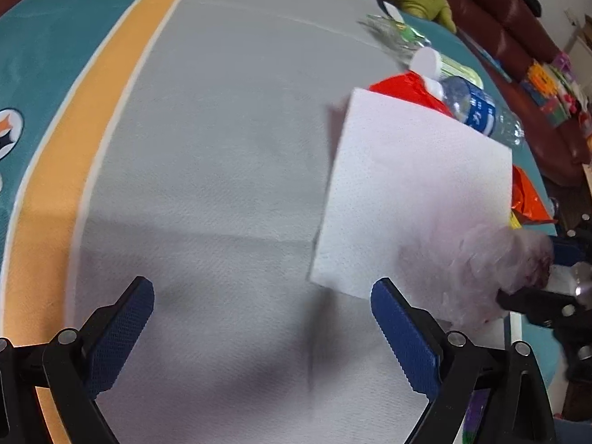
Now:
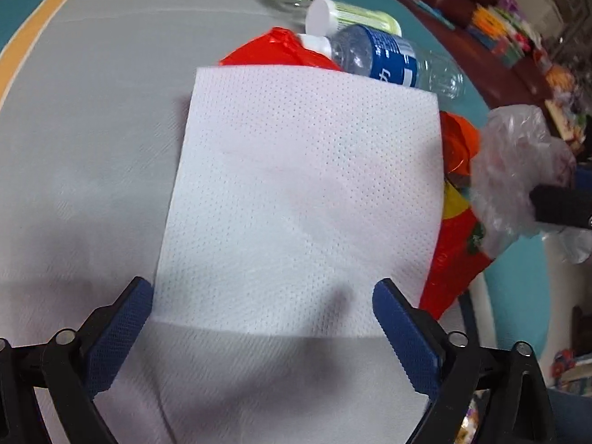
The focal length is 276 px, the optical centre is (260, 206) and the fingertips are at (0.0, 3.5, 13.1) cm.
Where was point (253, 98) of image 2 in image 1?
[398, 124]
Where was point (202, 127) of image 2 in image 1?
[357, 136]
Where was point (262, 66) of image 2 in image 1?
[404, 100]
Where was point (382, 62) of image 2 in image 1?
[475, 112]
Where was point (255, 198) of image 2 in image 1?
[392, 197]
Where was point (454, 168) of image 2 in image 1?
[514, 206]
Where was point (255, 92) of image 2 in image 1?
[400, 120]
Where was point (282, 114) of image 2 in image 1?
[418, 141]
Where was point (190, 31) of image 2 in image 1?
[323, 47]
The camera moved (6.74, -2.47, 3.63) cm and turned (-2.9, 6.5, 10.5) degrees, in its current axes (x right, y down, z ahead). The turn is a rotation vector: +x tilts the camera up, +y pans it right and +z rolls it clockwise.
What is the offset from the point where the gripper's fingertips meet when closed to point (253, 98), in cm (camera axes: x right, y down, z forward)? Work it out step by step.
In image 1: (398, 124)
Lens distortion: too large to triangulate
Depth ≈ 13.7 cm
Right of the camera ≈ -0.4 cm
Down from the camera ≈ -5.7 cm
Offset = (right, down, depth) - fingertips = (-0.4, -5.7, 13.7) - (0.0, 3.5, 13.1) = (-0.4, -9.2, 0.6) cm
Is that point where the fingertips would close? no
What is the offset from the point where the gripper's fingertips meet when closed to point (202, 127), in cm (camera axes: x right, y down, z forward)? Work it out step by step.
In image 1: (357, 136)
Lens distortion: too large to triangulate
Depth ≈ 14.1 cm
Right of the camera ≈ -3.1 cm
Down from the camera ≈ -4.2 cm
Offset = (right, down, depth) - fingertips = (-3.1, -4.2, 14.1) - (0.0, 3.5, 13.1) = (-3.1, -7.7, 1.0) cm
Is that point where the fingertips would close? no
